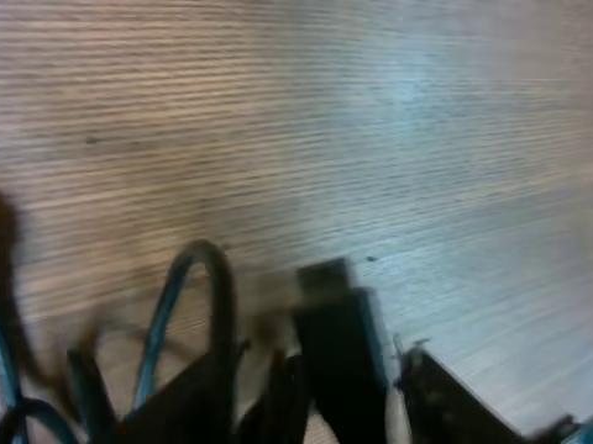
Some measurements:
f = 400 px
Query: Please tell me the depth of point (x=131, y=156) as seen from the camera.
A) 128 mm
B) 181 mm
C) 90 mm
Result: A
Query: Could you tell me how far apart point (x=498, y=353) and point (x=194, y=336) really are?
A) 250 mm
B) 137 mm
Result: A
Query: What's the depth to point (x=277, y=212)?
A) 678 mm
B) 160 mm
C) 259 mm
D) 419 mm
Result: B
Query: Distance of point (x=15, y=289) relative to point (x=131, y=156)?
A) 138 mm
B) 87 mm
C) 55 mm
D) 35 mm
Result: C
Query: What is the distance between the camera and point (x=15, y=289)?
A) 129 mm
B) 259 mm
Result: A
